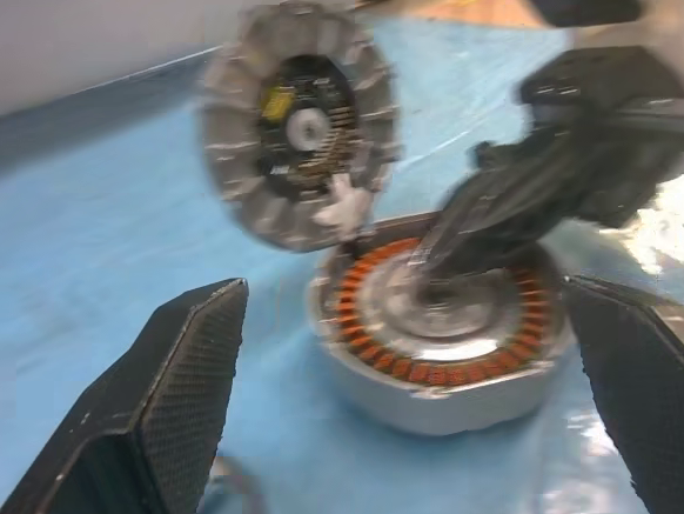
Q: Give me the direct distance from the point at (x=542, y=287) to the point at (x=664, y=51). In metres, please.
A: 0.087 metres
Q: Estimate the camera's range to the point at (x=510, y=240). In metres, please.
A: It's roughly 0.151 metres from the lens.
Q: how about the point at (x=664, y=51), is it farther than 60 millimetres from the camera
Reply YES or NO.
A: YES
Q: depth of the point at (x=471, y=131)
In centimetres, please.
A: Somewhere near 34.8 centimetres.
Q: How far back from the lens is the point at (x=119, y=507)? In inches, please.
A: The depth is 2.4 inches.
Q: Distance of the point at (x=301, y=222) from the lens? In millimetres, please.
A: 178 millimetres from the camera.
